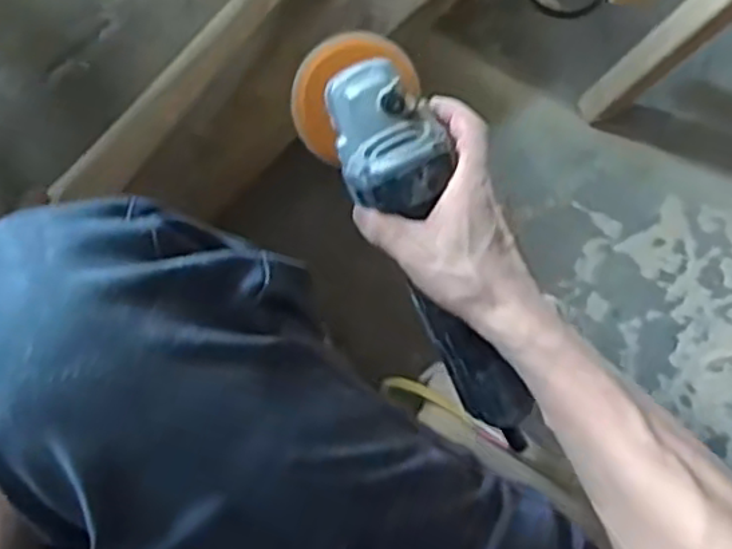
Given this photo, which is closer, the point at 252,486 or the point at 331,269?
the point at 252,486

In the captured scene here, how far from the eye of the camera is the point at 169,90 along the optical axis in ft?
2.197

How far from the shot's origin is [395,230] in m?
0.498

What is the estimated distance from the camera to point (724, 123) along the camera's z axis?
91.0 centimetres

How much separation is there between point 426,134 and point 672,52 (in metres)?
0.392

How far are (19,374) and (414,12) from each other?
2.053 feet

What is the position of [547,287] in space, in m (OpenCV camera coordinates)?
(0.202, 0.014, 0.856)

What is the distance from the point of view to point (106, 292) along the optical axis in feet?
0.941

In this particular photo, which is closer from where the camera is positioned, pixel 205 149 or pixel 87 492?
pixel 87 492

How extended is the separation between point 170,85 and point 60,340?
0.445 metres

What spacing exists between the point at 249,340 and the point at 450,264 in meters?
0.187

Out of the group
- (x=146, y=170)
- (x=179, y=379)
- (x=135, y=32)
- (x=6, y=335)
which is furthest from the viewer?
(x=135, y=32)

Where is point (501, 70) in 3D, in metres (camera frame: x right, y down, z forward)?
(0.167, -0.252, 0.948)

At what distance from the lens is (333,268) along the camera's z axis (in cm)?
80.8

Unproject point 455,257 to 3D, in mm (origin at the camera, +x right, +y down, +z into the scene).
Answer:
(55, -10, 474)

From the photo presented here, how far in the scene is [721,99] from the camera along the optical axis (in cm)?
90.9

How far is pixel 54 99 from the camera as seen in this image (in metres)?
0.738

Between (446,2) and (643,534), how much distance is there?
0.579 m

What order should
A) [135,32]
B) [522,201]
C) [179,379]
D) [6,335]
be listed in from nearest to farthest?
1. [6,335]
2. [179,379]
3. [135,32]
4. [522,201]

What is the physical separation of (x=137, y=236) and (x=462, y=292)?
0.228 m

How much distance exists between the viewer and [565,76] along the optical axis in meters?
0.930

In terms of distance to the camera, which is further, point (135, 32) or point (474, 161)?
point (135, 32)

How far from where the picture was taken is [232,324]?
319 mm
